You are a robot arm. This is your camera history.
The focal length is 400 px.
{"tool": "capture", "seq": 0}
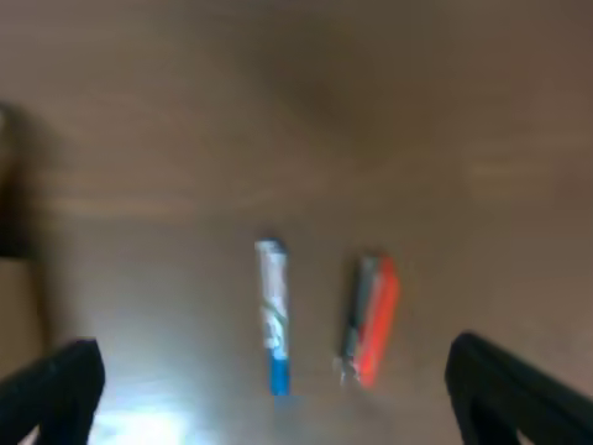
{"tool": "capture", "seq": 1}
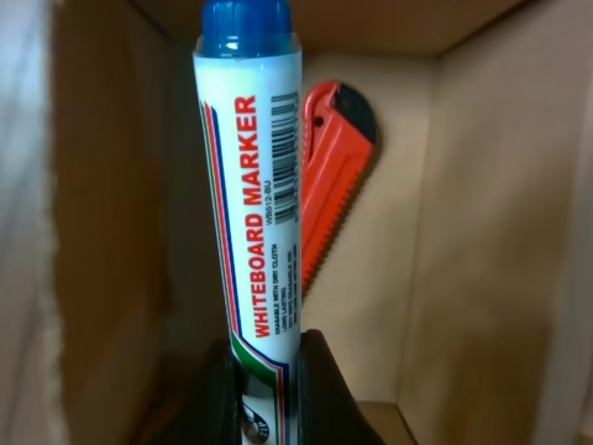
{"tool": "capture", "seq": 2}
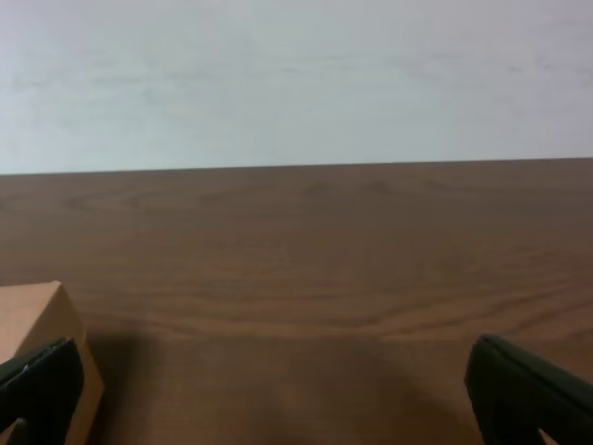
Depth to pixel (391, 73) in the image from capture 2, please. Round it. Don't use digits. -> fifty-five centimetres
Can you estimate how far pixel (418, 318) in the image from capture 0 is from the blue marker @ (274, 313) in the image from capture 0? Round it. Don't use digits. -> fourteen centimetres
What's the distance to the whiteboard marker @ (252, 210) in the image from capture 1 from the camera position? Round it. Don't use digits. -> six centimetres
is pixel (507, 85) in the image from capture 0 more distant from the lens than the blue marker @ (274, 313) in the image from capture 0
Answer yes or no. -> yes
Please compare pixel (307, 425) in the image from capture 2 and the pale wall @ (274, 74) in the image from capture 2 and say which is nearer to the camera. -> pixel (307, 425) in the image from capture 2
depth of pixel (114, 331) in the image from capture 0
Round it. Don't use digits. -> thirty-four centimetres
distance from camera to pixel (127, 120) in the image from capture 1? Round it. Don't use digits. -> fifteen centimetres
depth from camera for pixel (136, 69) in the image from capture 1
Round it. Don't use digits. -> sixteen centimetres
